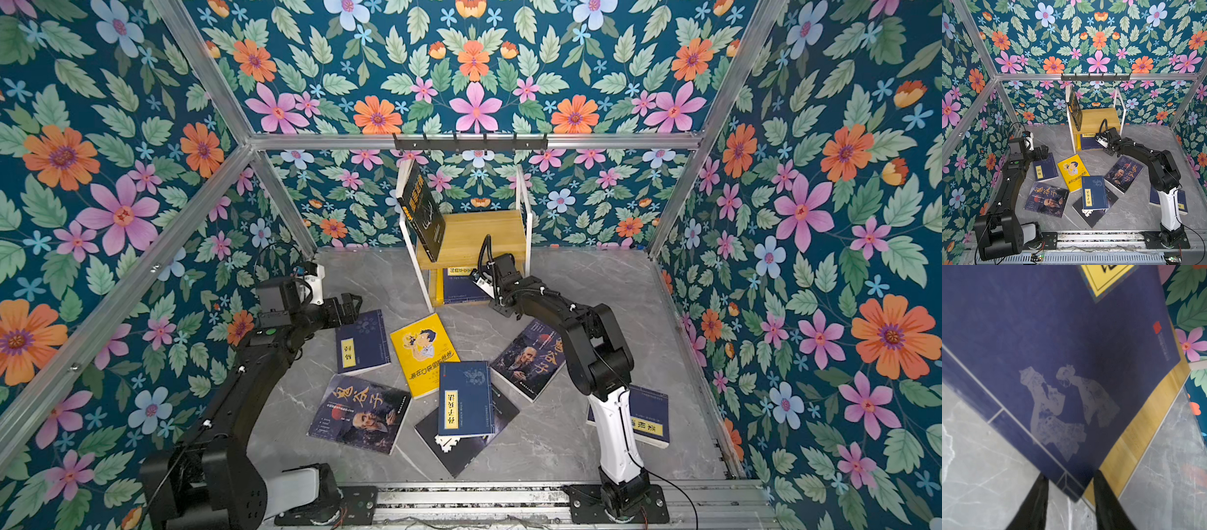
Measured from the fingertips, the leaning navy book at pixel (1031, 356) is 2.9 inches away.
